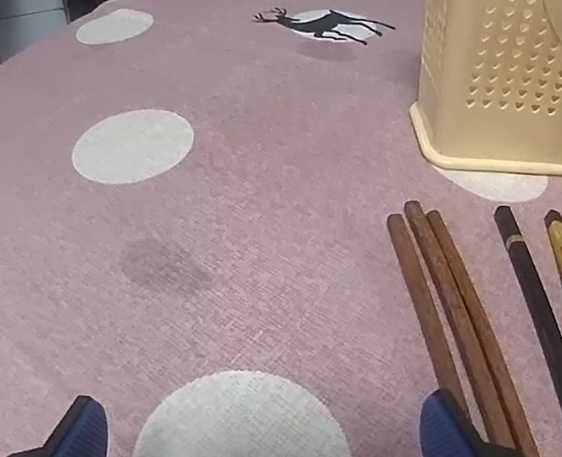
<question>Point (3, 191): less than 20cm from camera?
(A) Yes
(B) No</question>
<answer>B</answer>
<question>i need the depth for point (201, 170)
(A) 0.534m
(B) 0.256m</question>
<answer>B</answer>
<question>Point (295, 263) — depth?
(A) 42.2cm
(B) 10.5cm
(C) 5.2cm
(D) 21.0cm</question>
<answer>D</answer>
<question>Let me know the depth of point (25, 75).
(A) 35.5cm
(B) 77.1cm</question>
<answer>A</answer>
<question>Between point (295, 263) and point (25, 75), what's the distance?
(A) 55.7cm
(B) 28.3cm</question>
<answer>B</answer>
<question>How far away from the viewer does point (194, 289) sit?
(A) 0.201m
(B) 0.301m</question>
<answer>A</answer>
